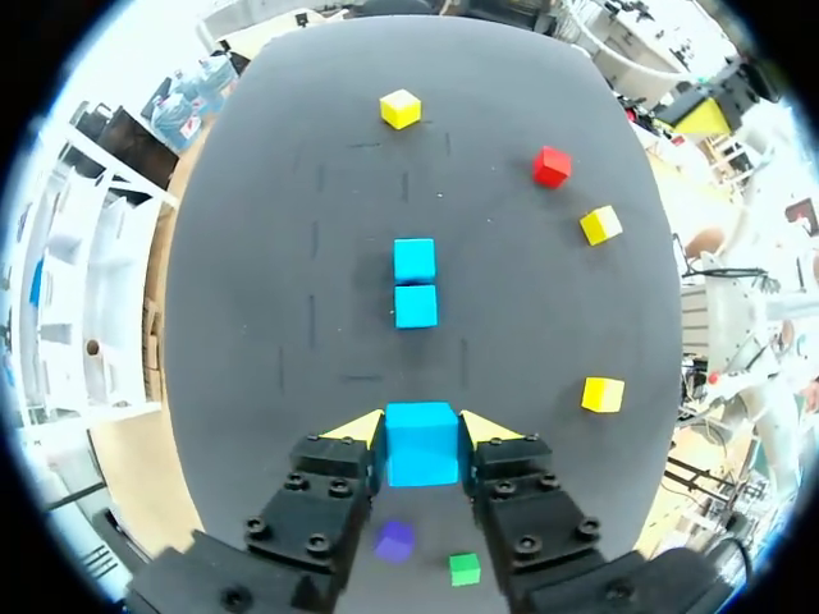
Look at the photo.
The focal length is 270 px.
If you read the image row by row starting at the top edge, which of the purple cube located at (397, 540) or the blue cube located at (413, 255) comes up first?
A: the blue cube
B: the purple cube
A

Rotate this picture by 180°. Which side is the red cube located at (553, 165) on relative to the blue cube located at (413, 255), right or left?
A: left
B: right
A

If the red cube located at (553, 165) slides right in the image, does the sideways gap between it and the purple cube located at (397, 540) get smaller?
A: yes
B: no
B

